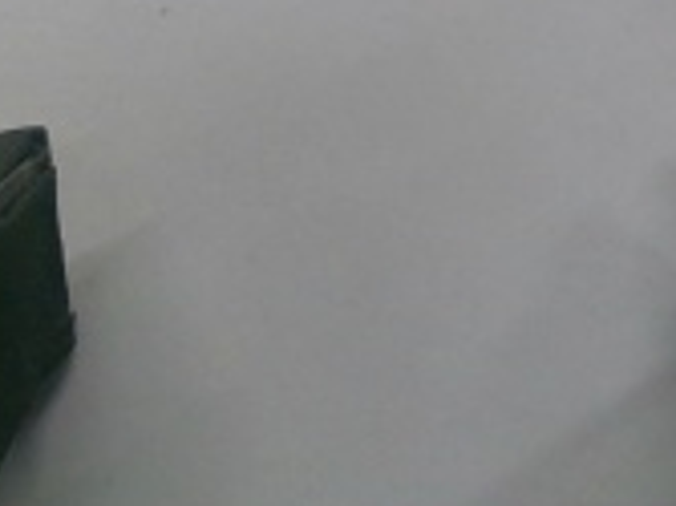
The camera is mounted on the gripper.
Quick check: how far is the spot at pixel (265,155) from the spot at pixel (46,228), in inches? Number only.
1.4
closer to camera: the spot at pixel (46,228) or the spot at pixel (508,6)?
spot at pixel (46,228)
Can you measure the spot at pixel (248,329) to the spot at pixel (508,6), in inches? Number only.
2.6
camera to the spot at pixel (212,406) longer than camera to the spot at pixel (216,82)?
No
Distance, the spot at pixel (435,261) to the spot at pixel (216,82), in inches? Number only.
1.6
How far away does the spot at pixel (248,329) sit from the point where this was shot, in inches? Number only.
4.1
